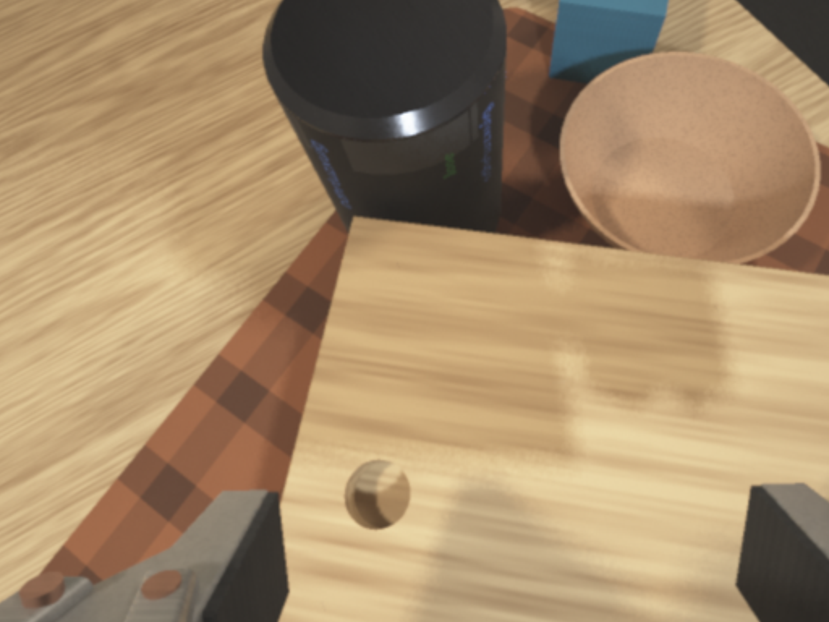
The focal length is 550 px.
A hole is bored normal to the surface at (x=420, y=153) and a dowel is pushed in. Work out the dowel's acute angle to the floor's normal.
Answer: 90 degrees
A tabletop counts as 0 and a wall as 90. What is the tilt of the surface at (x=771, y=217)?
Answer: 63 degrees
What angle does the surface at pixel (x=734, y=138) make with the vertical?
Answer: 30 degrees
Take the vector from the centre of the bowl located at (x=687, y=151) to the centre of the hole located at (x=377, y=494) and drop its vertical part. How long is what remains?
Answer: 17.3 cm
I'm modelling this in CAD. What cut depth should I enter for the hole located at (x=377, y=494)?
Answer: 1.2 cm
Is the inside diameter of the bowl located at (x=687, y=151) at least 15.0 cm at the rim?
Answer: No
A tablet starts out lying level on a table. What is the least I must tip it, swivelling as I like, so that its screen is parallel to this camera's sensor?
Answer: 21 degrees
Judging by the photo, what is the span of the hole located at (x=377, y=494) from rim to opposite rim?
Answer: 1.9 cm
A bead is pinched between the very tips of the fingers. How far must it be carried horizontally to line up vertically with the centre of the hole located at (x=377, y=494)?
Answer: 3.7 cm
